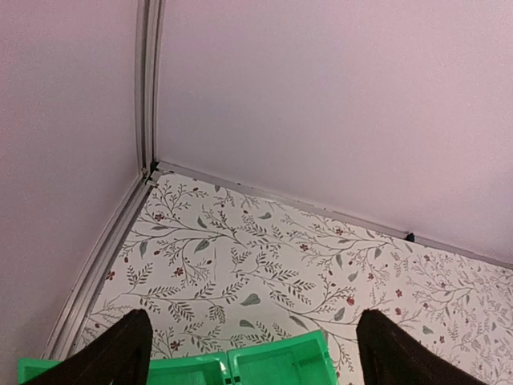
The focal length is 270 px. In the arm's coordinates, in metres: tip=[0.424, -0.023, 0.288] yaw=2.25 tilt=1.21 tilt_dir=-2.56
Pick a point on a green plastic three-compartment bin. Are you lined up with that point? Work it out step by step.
Green plastic three-compartment bin: at (298, 360)
Going straight down, the gripper lands at: (203, 371)
Offset right in the image ≈ 0.135 m
Offset up in the image ≈ 0.024 m
Image right, in the arm's axes = (cos(yaw), sin(yaw)) = (cos(2.25), sin(2.25)) = (-0.628, 0.778)
Image up, in the arm's axes = (-sin(yaw), cos(yaw)) = (-0.778, -0.628)
Move = offset right × image right + offset up × image up = 0.135 × (-0.628, 0.778) + 0.024 × (-0.778, -0.628) = (-0.103, 0.090) m
Target = tip + move = (0.424, -0.023) + (-0.103, 0.090) = (0.321, 0.067) m
Distance to move = √((-0.103)² + 0.090²) = 0.137 m
Lined up (within 0.02 m)? 0.137 ≥ 0.02, so no
